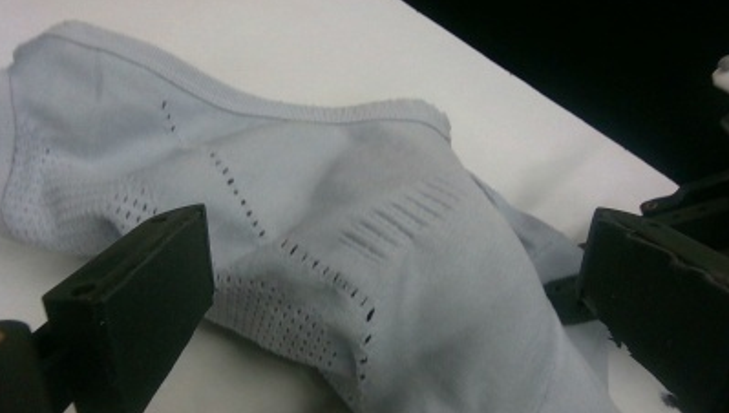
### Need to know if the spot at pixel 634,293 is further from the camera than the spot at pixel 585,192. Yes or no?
No.

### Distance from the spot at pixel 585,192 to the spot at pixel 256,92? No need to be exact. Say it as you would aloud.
Twenty-five centimetres.

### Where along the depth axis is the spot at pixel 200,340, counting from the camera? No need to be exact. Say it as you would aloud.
Sixteen centimetres.

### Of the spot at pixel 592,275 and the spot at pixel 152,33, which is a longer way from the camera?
The spot at pixel 152,33.

